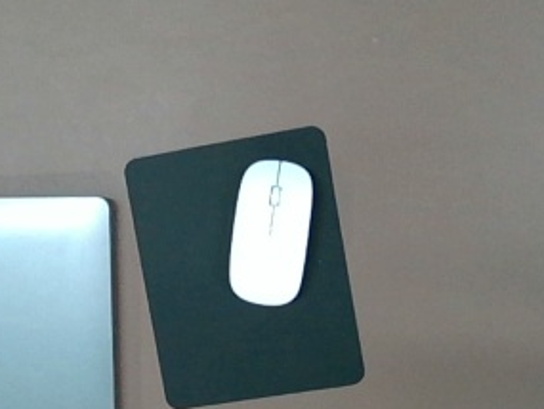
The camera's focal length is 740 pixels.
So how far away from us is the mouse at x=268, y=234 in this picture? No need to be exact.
Approx. 58 centimeters
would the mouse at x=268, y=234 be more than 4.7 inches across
No
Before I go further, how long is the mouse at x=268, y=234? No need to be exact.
Approx. 11 centimeters
